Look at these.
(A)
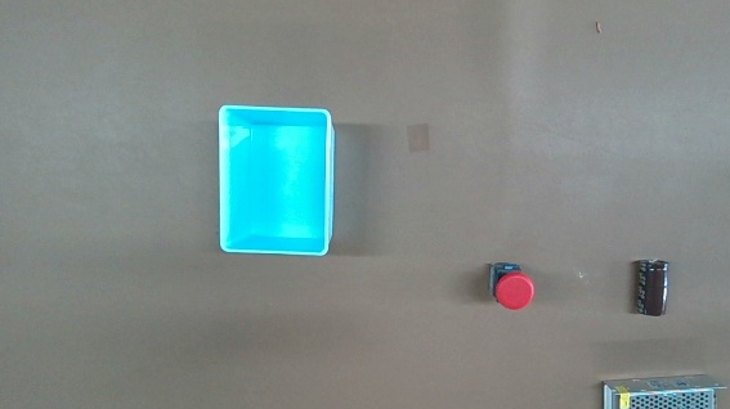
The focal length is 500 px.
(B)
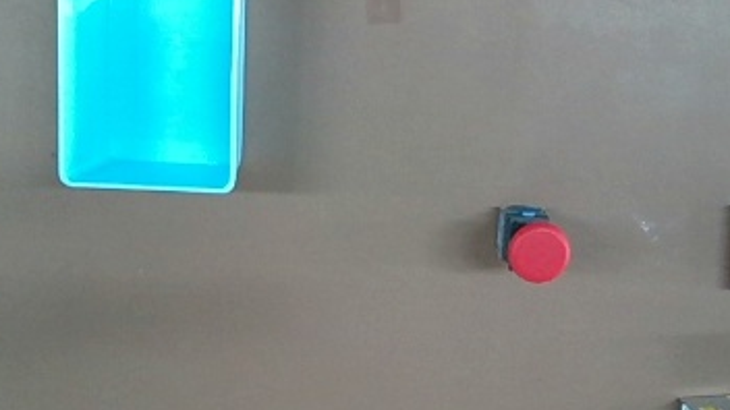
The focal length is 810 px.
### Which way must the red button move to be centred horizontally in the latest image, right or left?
left

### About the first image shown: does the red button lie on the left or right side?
right

